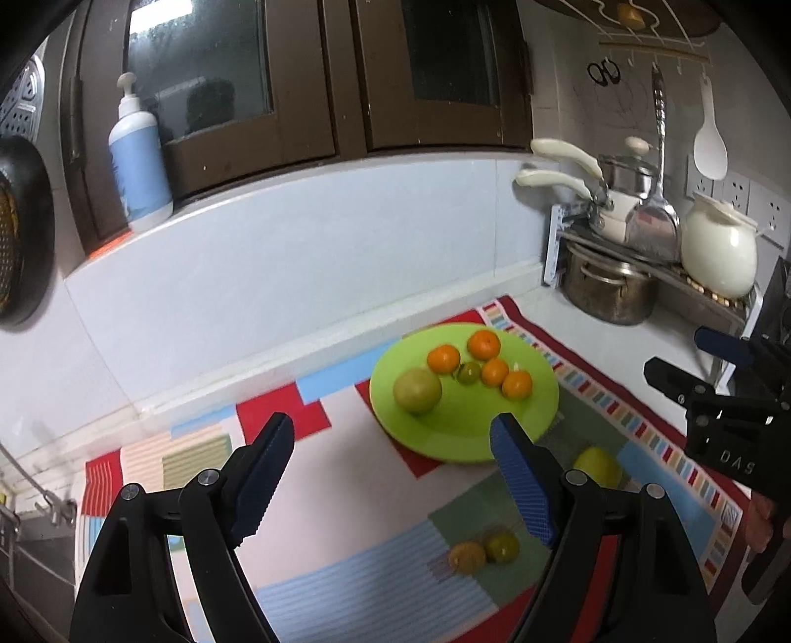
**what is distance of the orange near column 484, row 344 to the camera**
It's about 36.3 cm away.

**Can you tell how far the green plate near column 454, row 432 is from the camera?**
That's 29.9 cm.

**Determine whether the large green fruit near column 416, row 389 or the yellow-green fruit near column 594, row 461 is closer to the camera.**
The yellow-green fruit, by the look of it.

